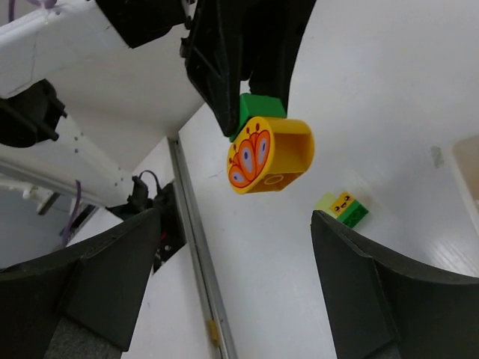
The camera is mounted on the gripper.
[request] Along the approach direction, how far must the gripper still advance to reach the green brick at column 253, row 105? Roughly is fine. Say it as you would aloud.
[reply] eighty-two millimetres
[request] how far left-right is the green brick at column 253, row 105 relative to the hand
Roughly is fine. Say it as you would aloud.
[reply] right ten millimetres
